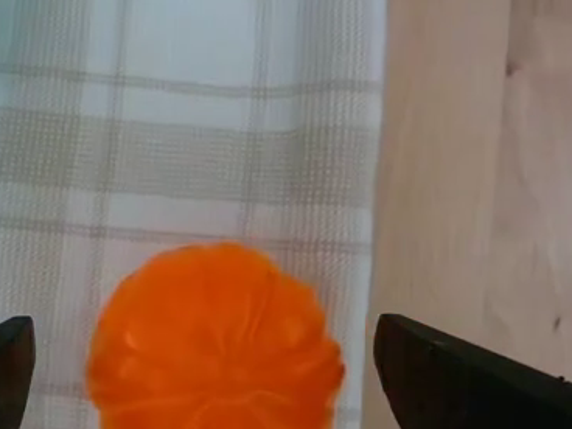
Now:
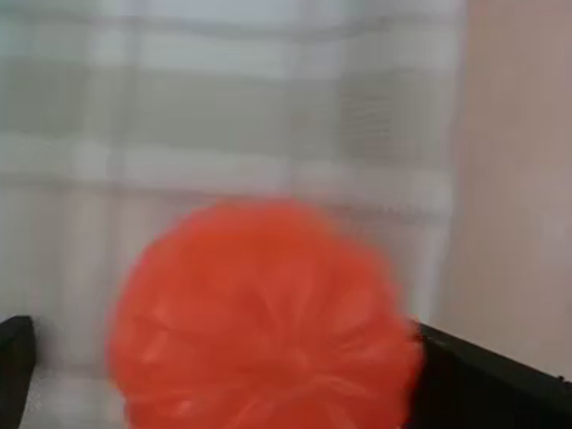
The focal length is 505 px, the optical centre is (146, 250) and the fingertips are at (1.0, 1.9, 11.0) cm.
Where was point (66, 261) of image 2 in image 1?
[54, 291]
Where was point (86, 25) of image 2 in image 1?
[75, 82]
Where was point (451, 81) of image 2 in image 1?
[375, 138]
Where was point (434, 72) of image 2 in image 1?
[362, 129]
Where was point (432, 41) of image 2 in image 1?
[361, 103]
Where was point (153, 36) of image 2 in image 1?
[133, 93]
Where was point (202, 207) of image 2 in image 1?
[172, 243]
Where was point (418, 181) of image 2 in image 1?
[349, 222]
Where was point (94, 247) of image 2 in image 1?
[78, 279]
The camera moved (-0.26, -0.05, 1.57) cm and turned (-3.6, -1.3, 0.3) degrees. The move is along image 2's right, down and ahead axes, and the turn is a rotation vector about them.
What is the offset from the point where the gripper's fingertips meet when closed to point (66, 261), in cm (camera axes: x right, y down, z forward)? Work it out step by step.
Match in image 1: (54, 291)
Lens distortion: small
With the camera's turn undone = (54, 291) rotated by (3.6, 1.3, -0.3) degrees = (66, 260)
Disparity in y = 260 − 261 = -1 px, too small to triangulate
Depth by eye ≈ 10.6 cm
Right of the camera = (x − centre x) × depth / focal length = (66 − 146) × 10.6 / 505 = -1.7 cm
Down from the camera = (y − centre y) × depth / focal length = (261 − 250) × 10.6 / 505 = 0.2 cm
Offset = (right, down, depth) − fingertips = (-1.7, 0.2, 10.6) − (1.0, 1.9, 11.0) = (-2.7, -1.7, -0.4) cm
Would the fingertips close on that exact spot? maybe
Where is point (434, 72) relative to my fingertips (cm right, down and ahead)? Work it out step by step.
Match in image 1: (362, 129)
Lens distortion: small
With the camera's turn undone = (362, 129) rotated by (3.6, 1.3, -0.3) degrees = (379, 92)
Disparity in x = 379 − 434 = -55 px
Pixels from centre = 379 − 146 = 233 px
Depth = (focal length × move right − pixels from centre × move ahead) / disparity = (505 × (-0.26) − 233 × 1.57) / (-55) = (-131.3 − 365.81) / (-55) = -497.11 / (-55) = 9.0 cm
Right of the camera = (x − centre x) × depth / focal length = (434 − 146) × 9.0 / 505 = 5.1 cm
Down from the camera = (y − centre y) × depth / focal length = (72 − 250) × 9.0 / 505 = -3.2 cm
Offset = (right, down, depth) − fingertips = (5.1, -3.2, 9.0) − (1.0, 1.9, 11.0) = (4.1, -5.1, -2.0) cm
Would the fingertips close on that exact spot? no
